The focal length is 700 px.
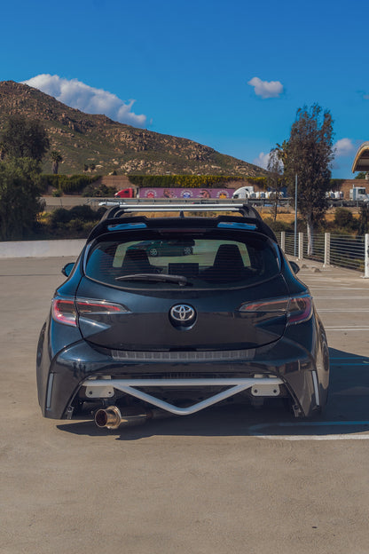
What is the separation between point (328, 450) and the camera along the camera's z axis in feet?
15.1

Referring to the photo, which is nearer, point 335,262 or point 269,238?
point 269,238

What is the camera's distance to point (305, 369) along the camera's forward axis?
4.57 m

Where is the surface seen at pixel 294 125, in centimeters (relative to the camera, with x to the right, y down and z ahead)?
(698, -964, 4472)

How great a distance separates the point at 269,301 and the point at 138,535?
1774 millimetres

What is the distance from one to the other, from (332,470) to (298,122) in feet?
138

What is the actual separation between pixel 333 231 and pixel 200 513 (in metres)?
57.9

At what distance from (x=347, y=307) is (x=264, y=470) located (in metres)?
10.00

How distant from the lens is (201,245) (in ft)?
22.1

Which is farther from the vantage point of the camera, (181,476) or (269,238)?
(269,238)

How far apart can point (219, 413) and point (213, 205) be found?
1.71 m

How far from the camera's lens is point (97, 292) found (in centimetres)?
454

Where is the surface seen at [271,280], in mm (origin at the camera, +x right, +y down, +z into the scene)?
(574, 20, 4609)

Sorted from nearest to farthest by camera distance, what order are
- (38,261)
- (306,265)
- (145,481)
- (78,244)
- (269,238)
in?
(145,481) → (269,238) → (306,265) → (38,261) → (78,244)

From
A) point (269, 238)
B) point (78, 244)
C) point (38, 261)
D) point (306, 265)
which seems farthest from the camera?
point (78, 244)

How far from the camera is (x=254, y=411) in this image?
18.0ft

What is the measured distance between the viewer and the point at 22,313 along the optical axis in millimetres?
12688

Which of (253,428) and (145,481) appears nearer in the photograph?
(145,481)

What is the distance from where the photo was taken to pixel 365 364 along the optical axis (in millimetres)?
7637

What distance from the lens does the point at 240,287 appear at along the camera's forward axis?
178 inches

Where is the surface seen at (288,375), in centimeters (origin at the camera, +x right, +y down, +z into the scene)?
(67, 63, 450)

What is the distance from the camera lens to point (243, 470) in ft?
13.8

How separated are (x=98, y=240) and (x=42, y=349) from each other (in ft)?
2.81
